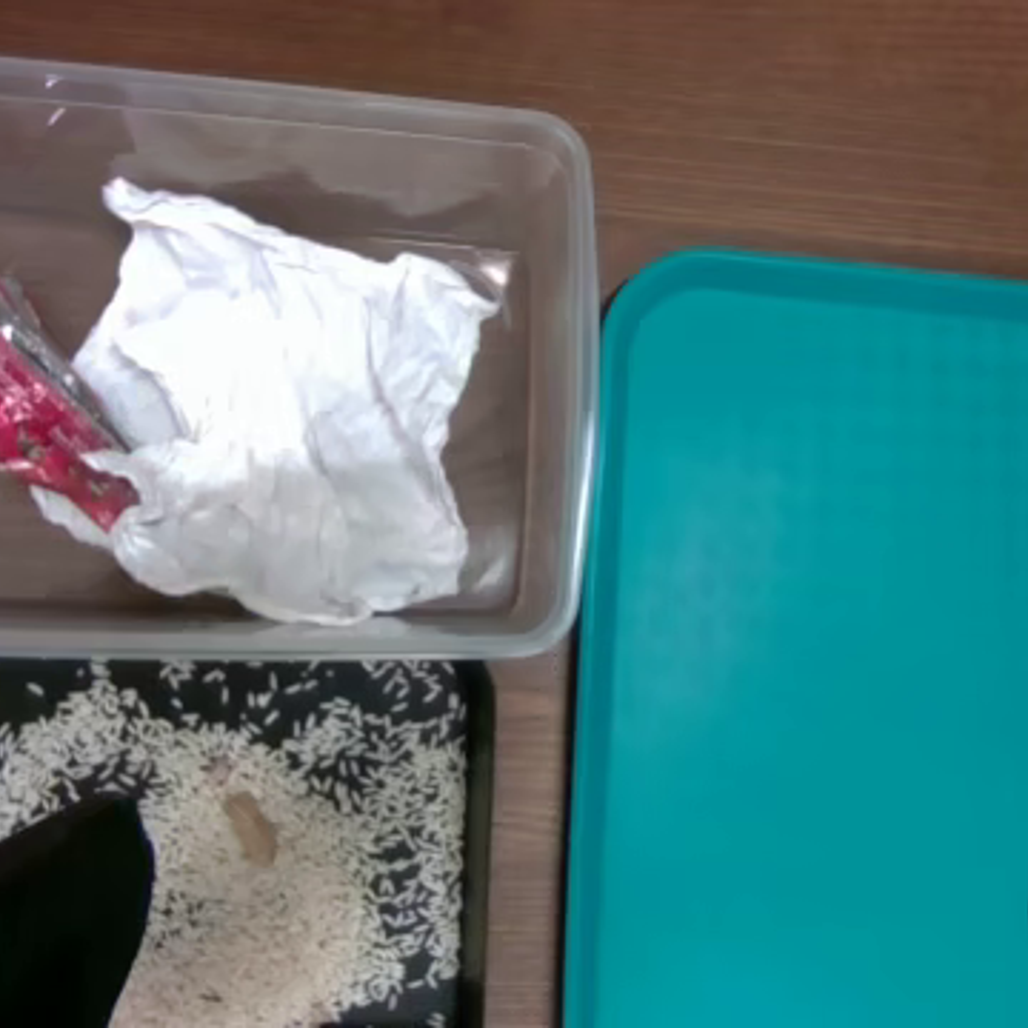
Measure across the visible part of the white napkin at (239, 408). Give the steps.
True size ~ 14.6 cm
Edges: (79, 370), (437, 455)
Apparent size = sqrt((437 - 79)**2 + (455 - 370)**2) = 368 px
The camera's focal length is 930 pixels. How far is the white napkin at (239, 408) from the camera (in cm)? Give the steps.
Distance = focal length * true size / apparent size = 930 * 14.6 / 368 = 36.9 cm
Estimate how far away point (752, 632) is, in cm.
40.9
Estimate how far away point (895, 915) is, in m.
0.405
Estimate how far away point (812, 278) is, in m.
0.422
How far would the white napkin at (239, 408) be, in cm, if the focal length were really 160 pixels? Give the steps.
Distance = focal length * true size / apparent size = 160 * 14.6 / 368 = 6.3 cm
